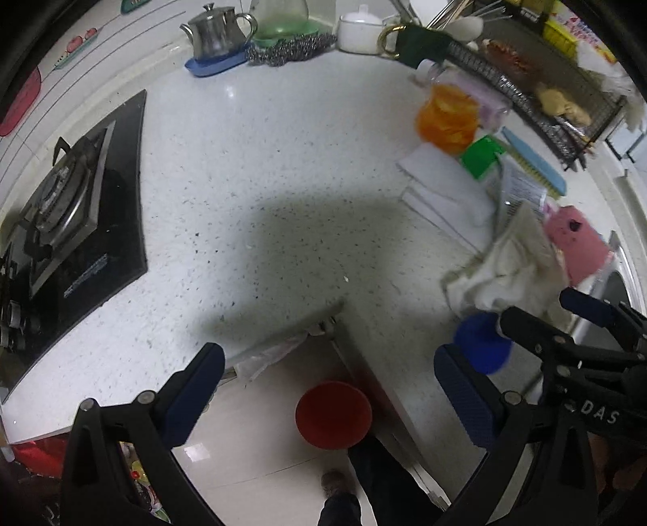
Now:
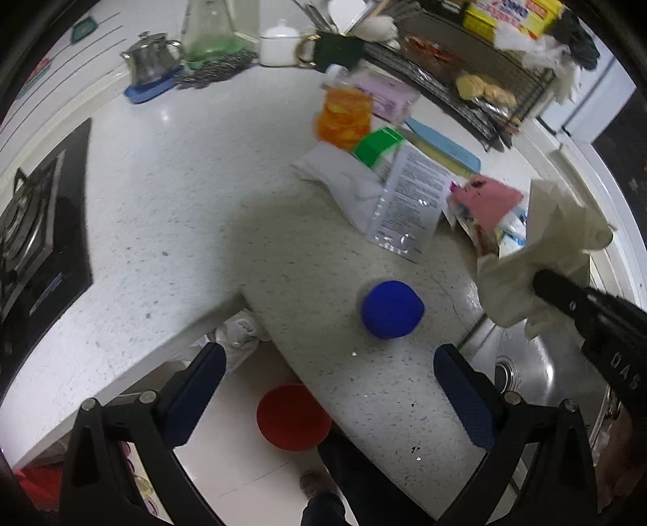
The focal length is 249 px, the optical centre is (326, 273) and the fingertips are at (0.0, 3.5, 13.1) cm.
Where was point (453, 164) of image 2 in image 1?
[543, 182]
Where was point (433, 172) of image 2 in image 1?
[537, 194]
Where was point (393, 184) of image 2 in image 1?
[505, 203]
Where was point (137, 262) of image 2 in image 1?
[209, 252]
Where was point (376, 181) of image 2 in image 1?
[486, 196]
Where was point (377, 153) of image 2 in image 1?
[487, 164]
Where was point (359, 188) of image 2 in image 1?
[472, 201]
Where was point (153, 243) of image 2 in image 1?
[231, 232]
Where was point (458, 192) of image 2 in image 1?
[553, 228]
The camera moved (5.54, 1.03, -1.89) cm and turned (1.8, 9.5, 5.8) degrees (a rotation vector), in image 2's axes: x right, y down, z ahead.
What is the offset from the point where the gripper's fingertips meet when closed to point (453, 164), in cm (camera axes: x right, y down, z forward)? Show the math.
Same point in image 1: (543, 182)
Lens distortion: too large to triangulate
Estimated depth ≈ 25.6 cm
Right of the camera ≈ 15.7 cm
Down from the camera ≈ -13.4 cm
Offset = (right, down, depth) - fingertips = (15.7, -13.4, 25.6) - (0.0, 3.5, 13.1) = (15.7, -16.9, 12.5) cm
Between the fingers? no
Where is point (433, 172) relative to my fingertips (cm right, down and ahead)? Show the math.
Same point in image 1: (537, 194)
Lens distortion: too large to triangulate
Estimated depth ≈ 21.7 cm
Right of the camera ≈ 10.6 cm
Down from the camera ≈ -10.0 cm
Offset = (right, down, depth) - fingertips = (10.6, -10.0, 21.7) - (0.0, 3.5, 13.1) = (10.6, -13.5, 8.6) cm
Between the fingers? no
